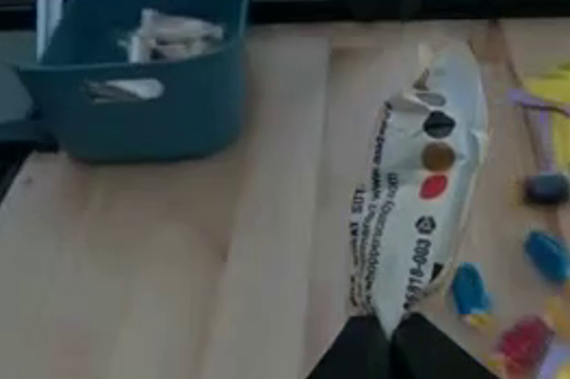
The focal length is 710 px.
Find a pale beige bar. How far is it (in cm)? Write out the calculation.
Location: (417, 185)
Edge pixels: (369, 173), (469, 202)
Apparent size = sqrt((469 - 369)^2 + (202 - 173)^2) = 104 px
Real size: about 1.7 cm
Distance = focal length * real size / apparent size = 710 * 1.7 / 104 = 11.6 cm
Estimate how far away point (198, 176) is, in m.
0.445
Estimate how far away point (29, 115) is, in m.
0.503
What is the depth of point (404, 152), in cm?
11.8
